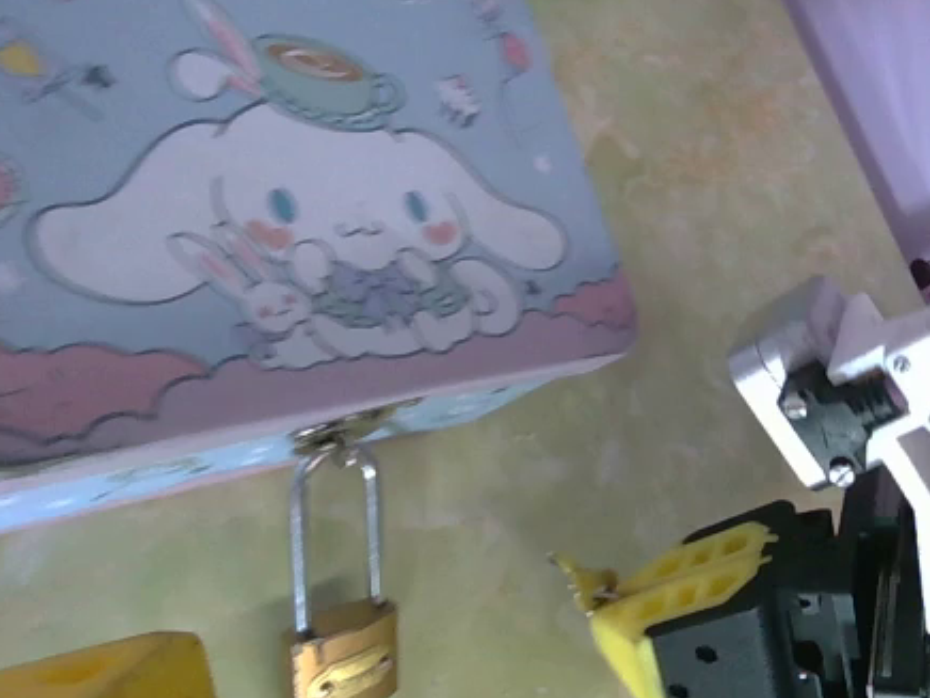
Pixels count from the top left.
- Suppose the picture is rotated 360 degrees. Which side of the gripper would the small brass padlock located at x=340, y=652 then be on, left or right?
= left
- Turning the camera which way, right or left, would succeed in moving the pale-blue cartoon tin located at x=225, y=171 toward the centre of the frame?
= left
